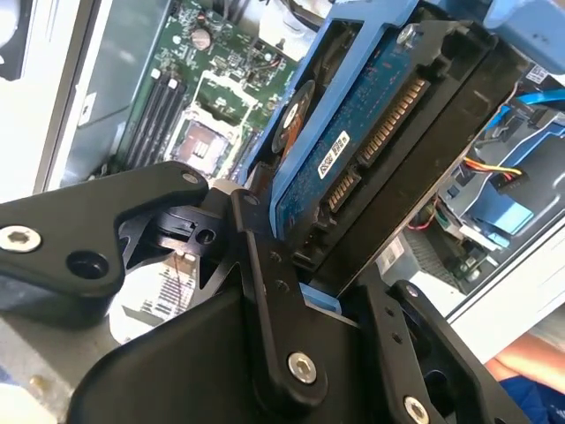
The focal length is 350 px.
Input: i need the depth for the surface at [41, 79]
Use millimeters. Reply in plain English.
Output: From the look of it, the surface at [41, 79] is 436 millimetres from the camera.
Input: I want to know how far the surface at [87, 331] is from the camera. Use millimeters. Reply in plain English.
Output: The z-distance from the camera to the surface at [87, 331] is 64 millimetres.
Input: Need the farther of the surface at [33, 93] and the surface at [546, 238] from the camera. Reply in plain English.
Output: Between the surface at [33, 93] and the surface at [546, 238], the object deeper in the scene is the surface at [33, 93].
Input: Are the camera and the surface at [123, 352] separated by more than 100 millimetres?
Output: No.
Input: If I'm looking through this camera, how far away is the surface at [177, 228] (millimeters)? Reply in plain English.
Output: The surface at [177, 228] sits 105 millimetres from the camera.
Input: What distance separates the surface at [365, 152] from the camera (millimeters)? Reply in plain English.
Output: From the viewpoint of this photo, the surface at [365, 152] is 95 millimetres away.
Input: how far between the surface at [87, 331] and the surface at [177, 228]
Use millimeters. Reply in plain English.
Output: The surface at [177, 228] lies at a distance from the surface at [87, 331] of about 44 millimetres.
